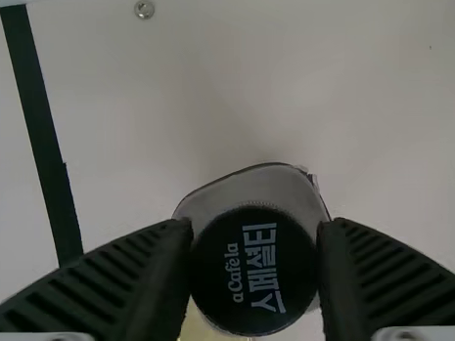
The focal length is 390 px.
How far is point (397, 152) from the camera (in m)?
0.279
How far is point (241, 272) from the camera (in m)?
0.104
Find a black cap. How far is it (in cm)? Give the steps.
Location: (253, 266)
Opposite edges: (253, 206), (253, 335)
Apparent span = 335 - 206 = 129 px
True span ~ 3.5 cm
Depth = focal length * true span / apparent span = 390 * 3.5 / 129 = 10.6 cm
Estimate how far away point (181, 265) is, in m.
0.099
